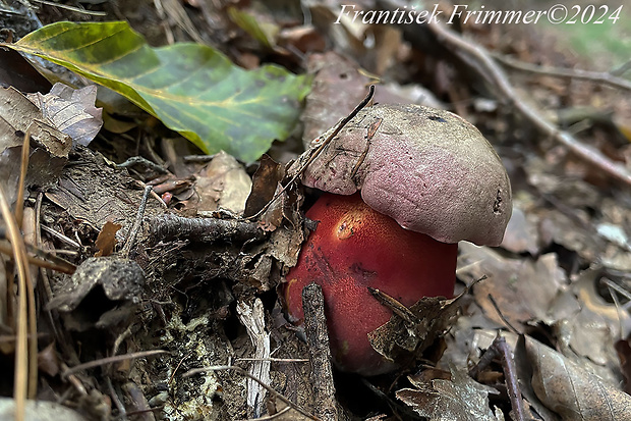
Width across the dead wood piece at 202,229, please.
Measured across, the dead wood piece at 202,229 comes to 0.7 cm.
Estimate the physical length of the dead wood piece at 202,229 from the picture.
The estimate for the length of the dead wood piece at 202,229 is 3.6 cm.
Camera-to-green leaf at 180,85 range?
The estimated depth of the green leaf at 180,85 from the camera is 24.2 cm.
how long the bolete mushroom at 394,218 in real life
Measured end to end, the bolete mushroom at 394,218 is approximately 8.2 cm.
